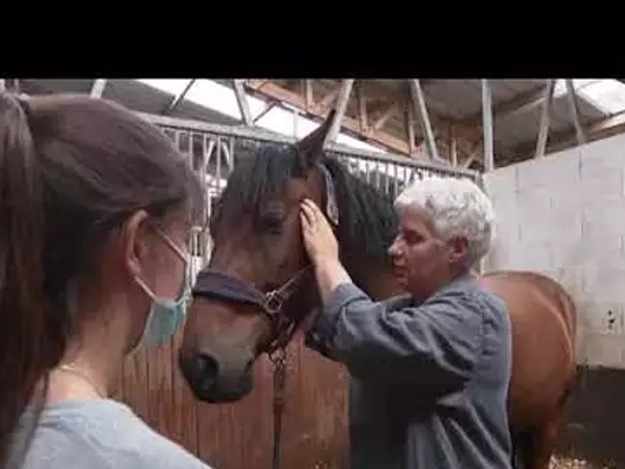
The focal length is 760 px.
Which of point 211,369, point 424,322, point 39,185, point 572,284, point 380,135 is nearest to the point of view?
point 39,185

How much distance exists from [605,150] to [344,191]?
4.99 feet

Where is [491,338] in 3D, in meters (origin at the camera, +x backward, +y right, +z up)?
(-0.88, 0.21, -0.12)

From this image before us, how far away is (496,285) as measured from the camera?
2.03 m

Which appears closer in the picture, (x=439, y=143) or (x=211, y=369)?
(x=211, y=369)

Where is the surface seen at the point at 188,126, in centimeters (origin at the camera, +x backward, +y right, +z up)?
(-202, -33, 28)

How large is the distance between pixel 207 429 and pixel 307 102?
2.00 meters

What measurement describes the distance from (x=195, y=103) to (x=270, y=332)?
2956 millimetres

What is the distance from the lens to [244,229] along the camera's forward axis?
1.16 m

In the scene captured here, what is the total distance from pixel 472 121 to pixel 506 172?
49.6 inches

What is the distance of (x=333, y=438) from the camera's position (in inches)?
93.8

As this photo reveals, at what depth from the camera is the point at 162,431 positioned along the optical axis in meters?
2.01

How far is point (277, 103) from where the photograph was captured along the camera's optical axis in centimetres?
371

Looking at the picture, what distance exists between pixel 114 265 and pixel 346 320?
49 centimetres

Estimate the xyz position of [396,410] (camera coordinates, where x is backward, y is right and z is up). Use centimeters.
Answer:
(-89, 10, -21)

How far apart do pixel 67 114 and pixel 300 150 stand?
32.8 inches

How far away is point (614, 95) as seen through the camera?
3.42m

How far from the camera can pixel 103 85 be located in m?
1.68

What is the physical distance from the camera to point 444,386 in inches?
33.7

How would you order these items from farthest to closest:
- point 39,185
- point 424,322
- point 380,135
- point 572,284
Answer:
point 380,135 → point 572,284 → point 424,322 → point 39,185

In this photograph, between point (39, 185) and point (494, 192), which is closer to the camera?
point (39, 185)

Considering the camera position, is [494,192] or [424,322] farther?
[494,192]

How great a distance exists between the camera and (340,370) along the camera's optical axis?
94.7 inches
